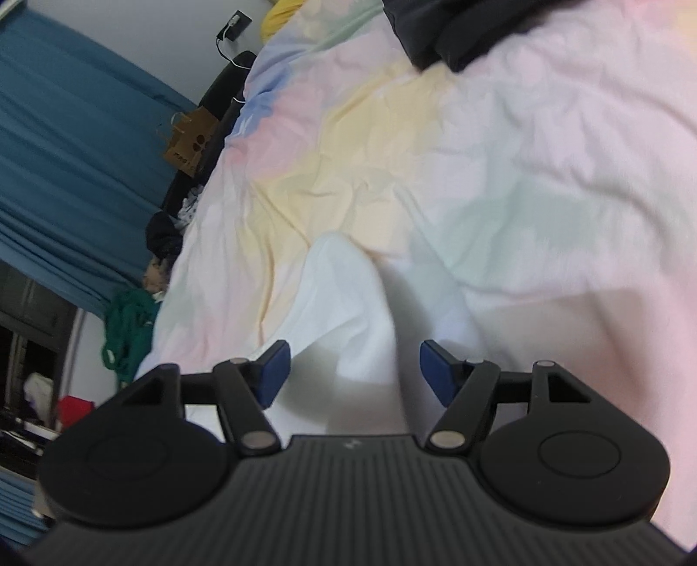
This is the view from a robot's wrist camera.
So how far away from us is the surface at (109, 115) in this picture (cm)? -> Roughly 146.3 cm from the viewpoint.
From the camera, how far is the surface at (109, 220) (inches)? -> 57.3 in.
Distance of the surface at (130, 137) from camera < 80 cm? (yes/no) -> No.
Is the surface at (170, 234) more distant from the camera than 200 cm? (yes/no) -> No.
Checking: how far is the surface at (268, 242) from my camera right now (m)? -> It's 0.378 m away.
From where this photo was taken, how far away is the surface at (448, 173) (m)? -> It's about 0.249 m away.
